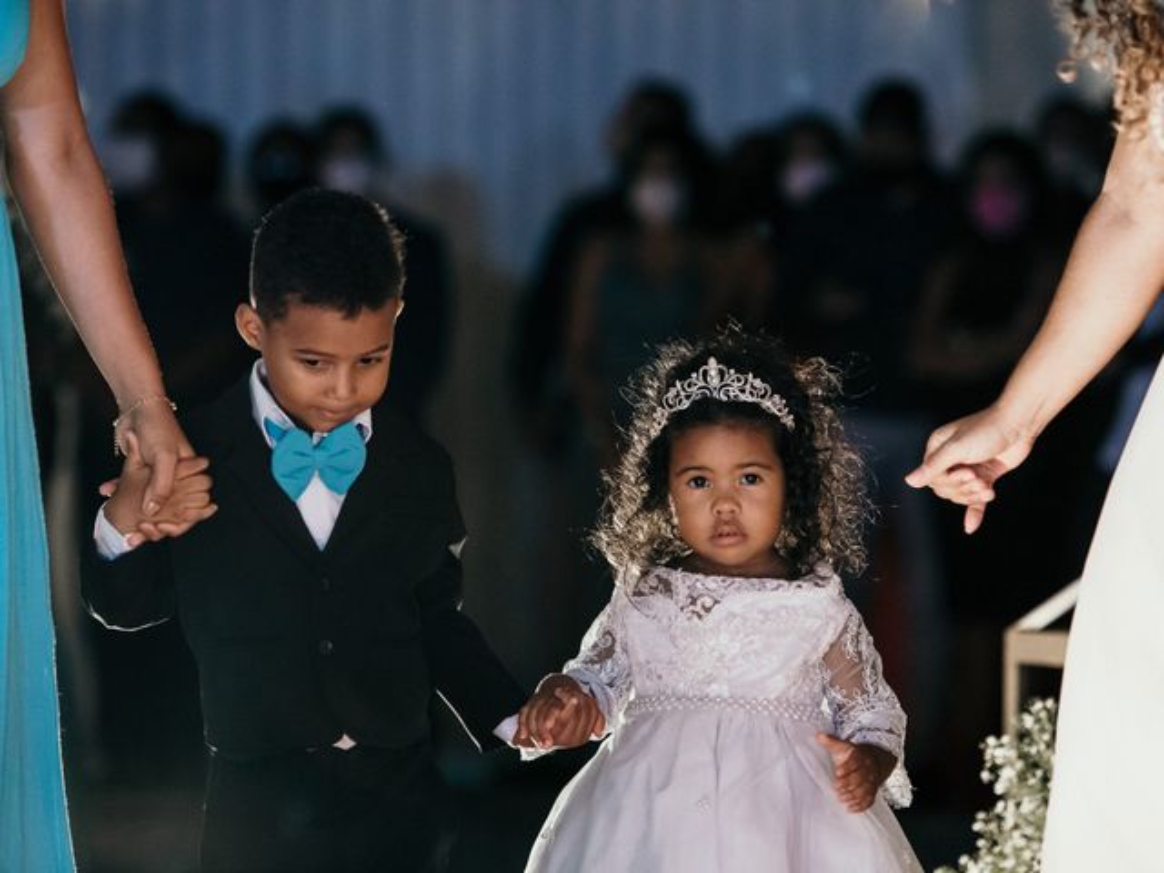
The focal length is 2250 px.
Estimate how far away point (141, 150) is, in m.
6.793
